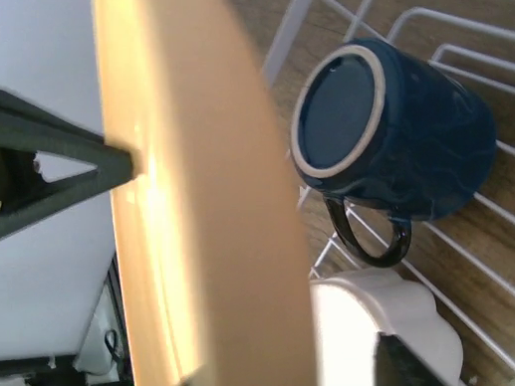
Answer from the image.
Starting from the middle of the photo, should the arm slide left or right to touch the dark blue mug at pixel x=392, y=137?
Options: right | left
right
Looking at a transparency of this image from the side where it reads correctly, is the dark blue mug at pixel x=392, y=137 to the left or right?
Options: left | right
right
